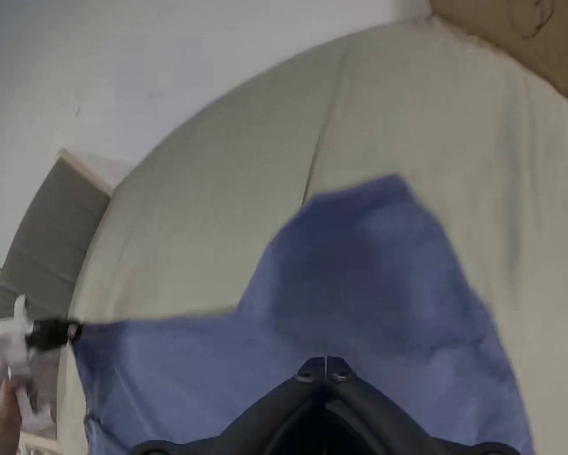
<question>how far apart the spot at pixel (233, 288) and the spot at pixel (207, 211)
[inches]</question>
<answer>6.0 in</answer>
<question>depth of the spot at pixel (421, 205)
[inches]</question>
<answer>7.4 in</answer>
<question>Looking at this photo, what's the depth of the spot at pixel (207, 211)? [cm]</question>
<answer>36.1 cm</answer>
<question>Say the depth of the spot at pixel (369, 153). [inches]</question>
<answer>9.9 in</answer>
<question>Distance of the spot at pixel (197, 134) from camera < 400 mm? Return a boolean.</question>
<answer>False</answer>
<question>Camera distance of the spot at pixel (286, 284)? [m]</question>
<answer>0.217 m</answer>
